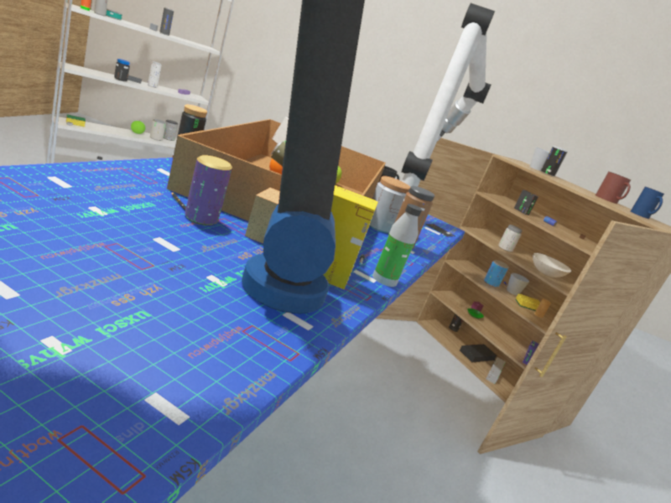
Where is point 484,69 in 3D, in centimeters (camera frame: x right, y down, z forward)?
(45.8, -56.1, 148.6)

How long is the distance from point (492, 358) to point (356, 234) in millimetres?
1795

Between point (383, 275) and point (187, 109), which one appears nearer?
point (383, 275)

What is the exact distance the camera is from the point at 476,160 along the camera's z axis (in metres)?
2.180

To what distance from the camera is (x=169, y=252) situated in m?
0.795

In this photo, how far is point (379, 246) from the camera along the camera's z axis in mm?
1166

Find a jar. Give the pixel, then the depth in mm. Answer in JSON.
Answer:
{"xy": [387, 203], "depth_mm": 1232}

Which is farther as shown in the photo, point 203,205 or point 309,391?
point 309,391

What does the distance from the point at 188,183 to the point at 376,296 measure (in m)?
0.470

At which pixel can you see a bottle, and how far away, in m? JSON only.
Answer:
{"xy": [397, 247], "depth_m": 0.933}

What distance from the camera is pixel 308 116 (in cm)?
65.8

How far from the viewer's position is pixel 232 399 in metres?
0.538

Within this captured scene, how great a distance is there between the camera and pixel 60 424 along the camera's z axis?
43.8 cm

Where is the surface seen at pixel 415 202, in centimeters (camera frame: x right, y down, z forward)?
(19.0, -11.6, 114.7)

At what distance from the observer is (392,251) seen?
94.0 cm

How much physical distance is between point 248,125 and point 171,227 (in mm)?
590

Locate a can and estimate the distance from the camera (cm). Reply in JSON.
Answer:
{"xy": [208, 190], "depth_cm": 90.6}

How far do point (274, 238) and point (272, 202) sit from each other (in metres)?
0.230

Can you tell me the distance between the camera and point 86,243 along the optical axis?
736 millimetres

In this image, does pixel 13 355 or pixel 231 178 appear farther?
pixel 231 178
